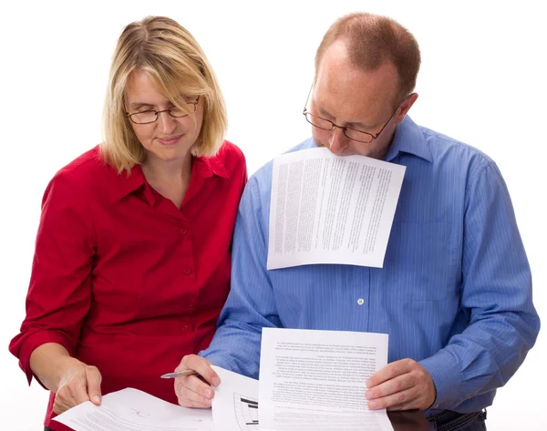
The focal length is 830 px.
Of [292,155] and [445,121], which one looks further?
[445,121]

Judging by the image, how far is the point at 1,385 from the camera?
3641 millimetres

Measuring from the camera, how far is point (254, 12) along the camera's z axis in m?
3.64

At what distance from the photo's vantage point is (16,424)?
340 cm

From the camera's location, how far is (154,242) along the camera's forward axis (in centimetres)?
208

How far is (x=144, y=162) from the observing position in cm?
213

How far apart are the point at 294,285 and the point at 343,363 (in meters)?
0.37

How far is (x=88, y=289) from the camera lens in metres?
2.07

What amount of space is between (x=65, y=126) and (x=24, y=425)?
4.26ft

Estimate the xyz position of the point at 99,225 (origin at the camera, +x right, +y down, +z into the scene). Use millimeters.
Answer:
(-419, 24, 2014)

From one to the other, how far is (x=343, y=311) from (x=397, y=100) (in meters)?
0.52

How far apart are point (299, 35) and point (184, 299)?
73.7 inches

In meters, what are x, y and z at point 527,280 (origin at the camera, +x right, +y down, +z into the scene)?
(0.58, 0.15, 1.92)

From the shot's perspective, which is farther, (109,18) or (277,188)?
(109,18)

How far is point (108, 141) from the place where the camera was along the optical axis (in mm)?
2041

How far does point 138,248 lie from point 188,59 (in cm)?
48

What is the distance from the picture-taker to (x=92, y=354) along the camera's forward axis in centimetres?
209

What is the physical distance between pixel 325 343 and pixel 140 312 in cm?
59

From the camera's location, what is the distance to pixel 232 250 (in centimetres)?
219

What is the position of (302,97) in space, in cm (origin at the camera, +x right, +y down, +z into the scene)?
(13, -52, 370)
